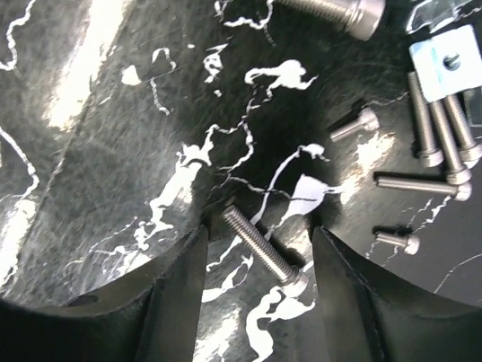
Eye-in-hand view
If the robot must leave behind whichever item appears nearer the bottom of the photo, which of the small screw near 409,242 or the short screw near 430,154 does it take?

the short screw

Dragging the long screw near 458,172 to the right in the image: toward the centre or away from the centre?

away from the centre

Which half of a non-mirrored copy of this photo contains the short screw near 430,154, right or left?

right

